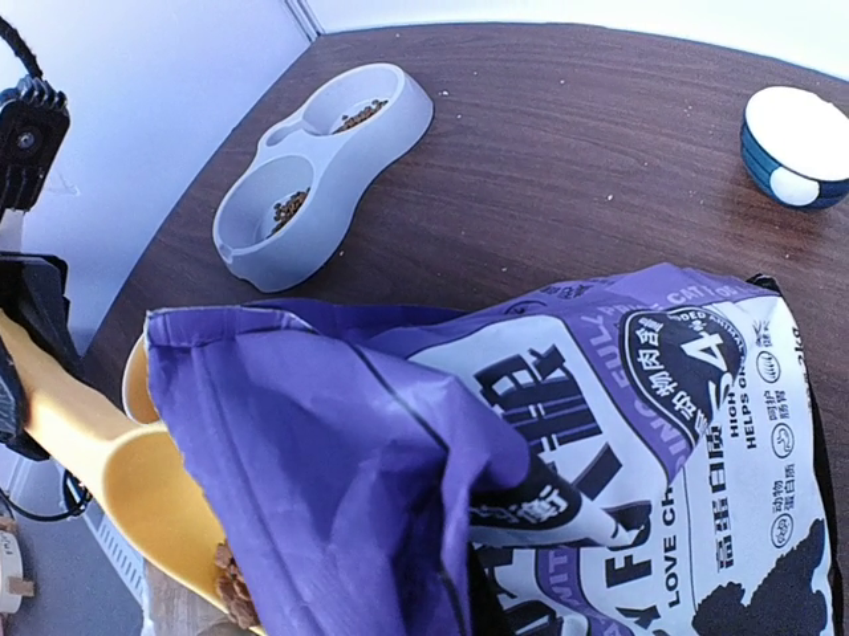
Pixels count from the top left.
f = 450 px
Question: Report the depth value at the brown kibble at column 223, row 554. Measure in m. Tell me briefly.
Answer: Looks like 0.117 m.

